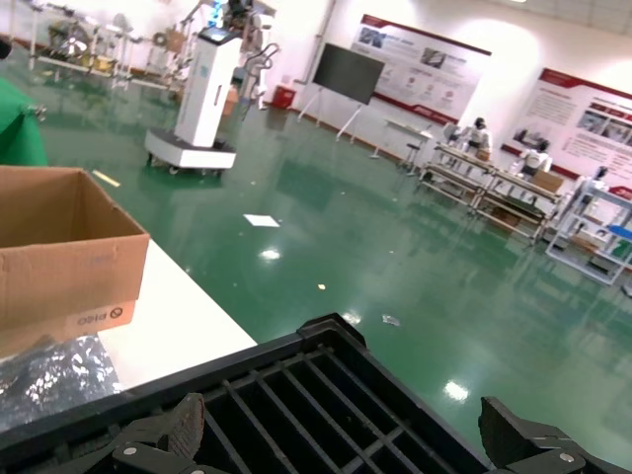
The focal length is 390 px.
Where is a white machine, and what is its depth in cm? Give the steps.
Location: (192, 145)
Edges: (189, 168), (195, 47)
Size in pixels = √((195 - 189)² + (168 - 47)²) = 121 px
Real size ≈ 94.4 cm
Depth = focal length · real size / size in pixels = 390 · 94.4 / 121 = 304.3 cm
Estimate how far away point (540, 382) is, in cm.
234.7
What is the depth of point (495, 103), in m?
6.346
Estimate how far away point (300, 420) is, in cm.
44.4
